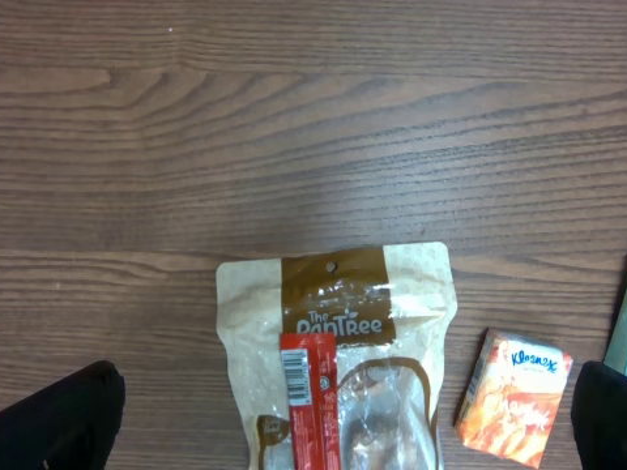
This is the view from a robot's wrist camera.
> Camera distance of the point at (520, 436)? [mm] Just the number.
256
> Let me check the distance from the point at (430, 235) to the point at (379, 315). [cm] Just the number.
6.6
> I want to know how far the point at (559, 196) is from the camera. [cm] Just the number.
28.0
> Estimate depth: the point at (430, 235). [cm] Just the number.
28.4
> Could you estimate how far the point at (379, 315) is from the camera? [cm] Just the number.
26.5
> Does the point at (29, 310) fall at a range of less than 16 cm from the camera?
No
